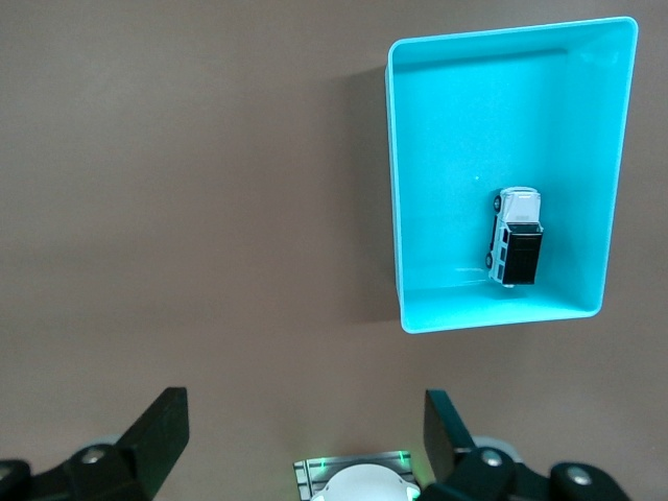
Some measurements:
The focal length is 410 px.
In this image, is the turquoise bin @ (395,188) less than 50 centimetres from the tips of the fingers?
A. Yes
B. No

A

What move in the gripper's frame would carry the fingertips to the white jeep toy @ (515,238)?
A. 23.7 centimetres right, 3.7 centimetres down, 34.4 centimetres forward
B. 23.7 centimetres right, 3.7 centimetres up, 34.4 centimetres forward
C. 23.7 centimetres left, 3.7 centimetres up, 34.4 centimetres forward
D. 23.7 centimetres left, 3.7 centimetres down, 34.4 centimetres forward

B

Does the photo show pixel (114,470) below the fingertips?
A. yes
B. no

A

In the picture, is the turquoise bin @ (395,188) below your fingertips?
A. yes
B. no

B

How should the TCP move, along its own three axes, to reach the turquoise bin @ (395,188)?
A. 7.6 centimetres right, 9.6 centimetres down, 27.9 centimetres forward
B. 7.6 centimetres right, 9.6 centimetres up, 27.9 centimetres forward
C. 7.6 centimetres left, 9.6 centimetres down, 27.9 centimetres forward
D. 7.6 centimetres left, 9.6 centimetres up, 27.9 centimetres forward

B

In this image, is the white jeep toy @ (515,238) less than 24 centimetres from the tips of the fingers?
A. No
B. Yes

A

